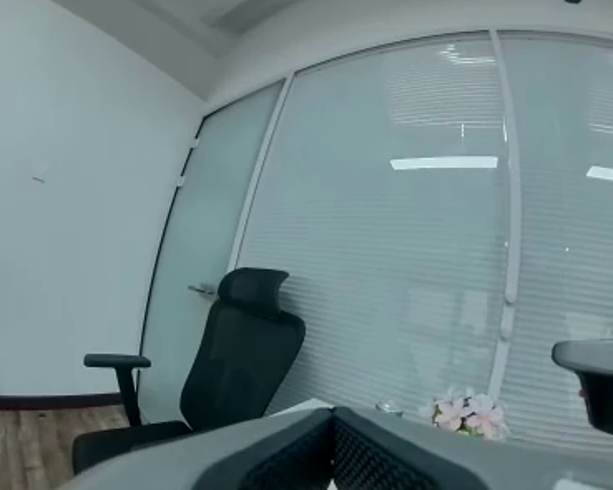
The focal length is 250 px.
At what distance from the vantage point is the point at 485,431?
294 millimetres

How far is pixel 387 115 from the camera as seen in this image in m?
0.978

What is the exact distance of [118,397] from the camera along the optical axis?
144.6 cm

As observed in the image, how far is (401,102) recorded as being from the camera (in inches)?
37.97

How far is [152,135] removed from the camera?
169.3cm

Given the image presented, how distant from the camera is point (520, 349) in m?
0.494

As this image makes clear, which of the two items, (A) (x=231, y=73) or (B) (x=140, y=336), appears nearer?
(B) (x=140, y=336)

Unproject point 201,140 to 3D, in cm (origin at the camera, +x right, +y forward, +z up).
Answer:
(-80.1, 186.3, 81.5)

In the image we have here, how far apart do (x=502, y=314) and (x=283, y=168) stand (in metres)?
1.074

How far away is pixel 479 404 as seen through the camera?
335mm

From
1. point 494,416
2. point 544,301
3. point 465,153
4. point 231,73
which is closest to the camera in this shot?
point 494,416

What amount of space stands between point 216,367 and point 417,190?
966 mm

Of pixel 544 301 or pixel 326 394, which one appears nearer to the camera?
pixel 544 301

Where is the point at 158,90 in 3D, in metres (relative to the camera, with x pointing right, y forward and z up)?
(-1.120, 1.689, 1.198)

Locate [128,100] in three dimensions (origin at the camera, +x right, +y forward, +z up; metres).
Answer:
(-1.249, 1.523, 1.053)

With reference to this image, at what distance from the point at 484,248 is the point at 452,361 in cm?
35.0

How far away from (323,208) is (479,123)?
2.184 ft

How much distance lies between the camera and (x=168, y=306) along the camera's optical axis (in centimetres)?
147.9

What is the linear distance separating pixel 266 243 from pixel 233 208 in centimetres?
35.3

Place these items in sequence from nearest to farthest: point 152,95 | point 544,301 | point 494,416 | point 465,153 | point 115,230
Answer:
1. point 494,416
2. point 544,301
3. point 465,153
4. point 115,230
5. point 152,95

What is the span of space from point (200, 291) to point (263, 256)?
0.400 meters

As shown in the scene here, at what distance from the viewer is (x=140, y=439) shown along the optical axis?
0.654m

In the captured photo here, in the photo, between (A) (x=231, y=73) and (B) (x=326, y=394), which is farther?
(A) (x=231, y=73)
